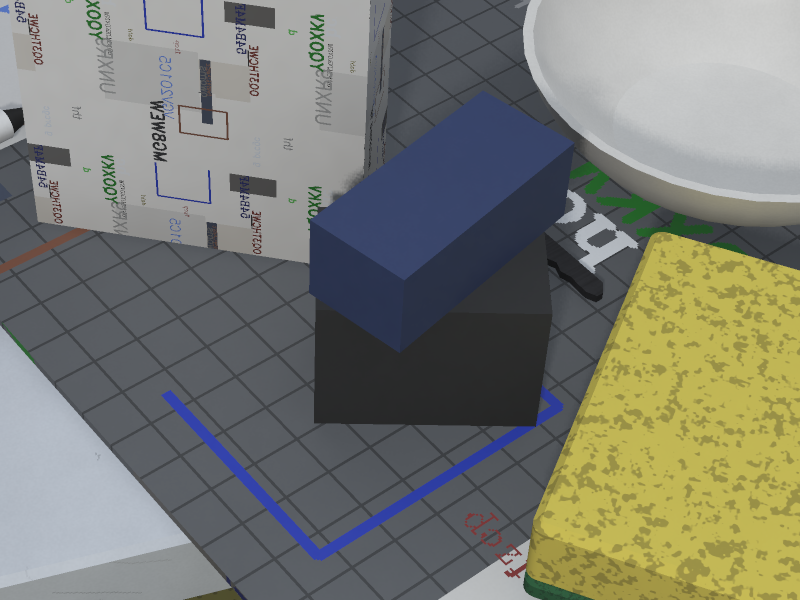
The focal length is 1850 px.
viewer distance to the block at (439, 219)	43.8 cm
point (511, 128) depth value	46.2 cm
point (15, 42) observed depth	48.1 cm
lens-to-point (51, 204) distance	52.1 cm
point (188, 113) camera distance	48.8 cm
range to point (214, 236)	51.9 cm
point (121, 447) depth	47.3 cm
